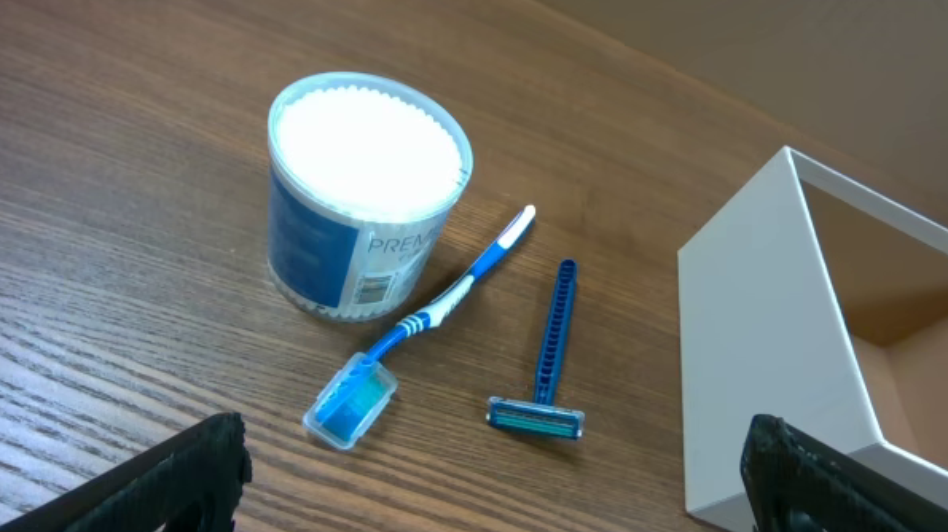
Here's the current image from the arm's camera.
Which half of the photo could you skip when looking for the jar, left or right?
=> right
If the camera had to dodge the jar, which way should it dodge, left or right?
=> right
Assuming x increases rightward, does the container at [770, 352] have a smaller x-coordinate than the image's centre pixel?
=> no
